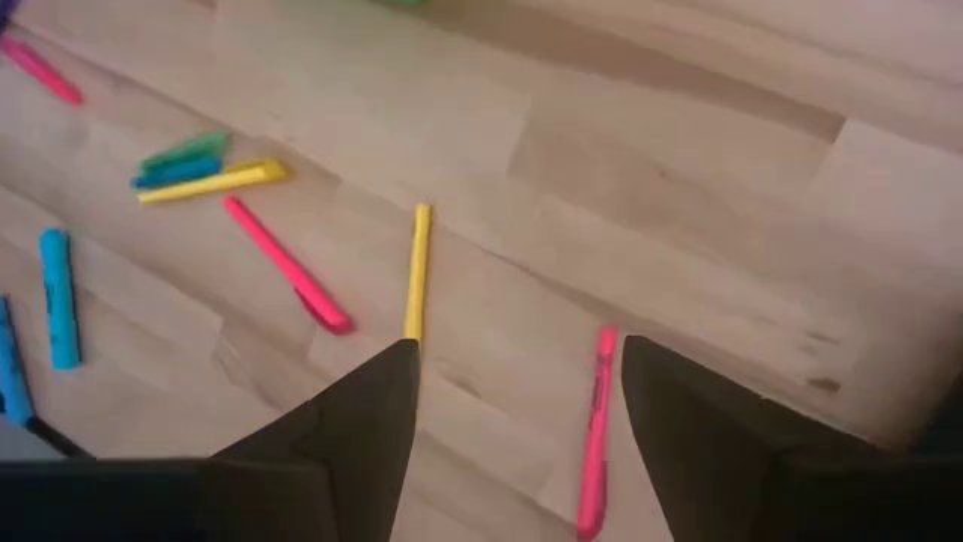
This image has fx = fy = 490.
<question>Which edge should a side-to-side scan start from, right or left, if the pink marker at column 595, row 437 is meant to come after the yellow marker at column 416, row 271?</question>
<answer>Left.</answer>
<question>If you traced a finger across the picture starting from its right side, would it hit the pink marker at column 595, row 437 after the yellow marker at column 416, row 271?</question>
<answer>No.</answer>
